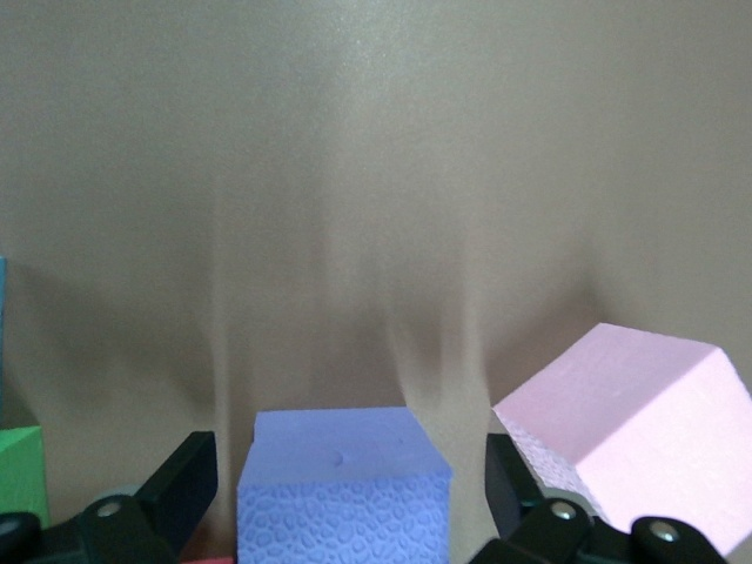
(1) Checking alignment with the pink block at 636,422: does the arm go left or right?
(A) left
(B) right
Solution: B
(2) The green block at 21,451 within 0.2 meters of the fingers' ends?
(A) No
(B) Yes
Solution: B
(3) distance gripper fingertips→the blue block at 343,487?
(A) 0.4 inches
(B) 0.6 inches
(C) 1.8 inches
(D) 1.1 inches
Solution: C
